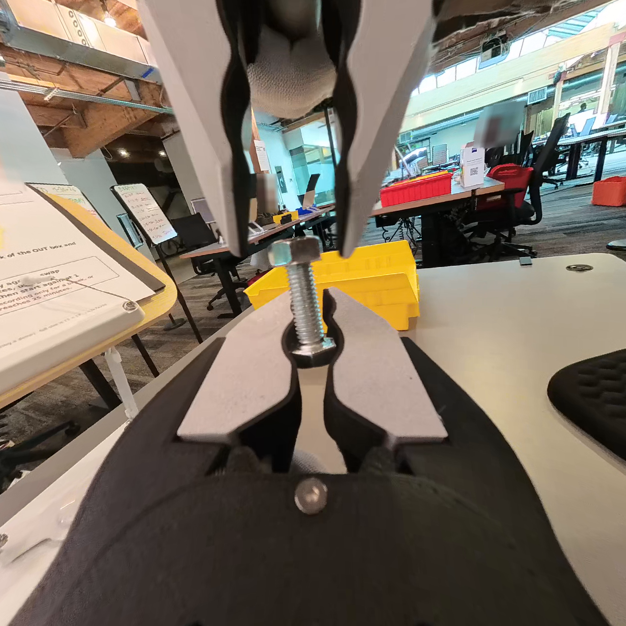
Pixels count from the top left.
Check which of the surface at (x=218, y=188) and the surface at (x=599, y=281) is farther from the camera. The surface at (x=599, y=281)
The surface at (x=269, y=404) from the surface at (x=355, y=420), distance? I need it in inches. Around 0.9 inches
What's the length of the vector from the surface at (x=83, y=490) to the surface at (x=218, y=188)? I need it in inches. Around 14.8 inches
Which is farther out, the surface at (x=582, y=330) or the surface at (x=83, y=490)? The surface at (x=582, y=330)
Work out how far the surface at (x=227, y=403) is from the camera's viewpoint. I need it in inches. Around 2.8 inches
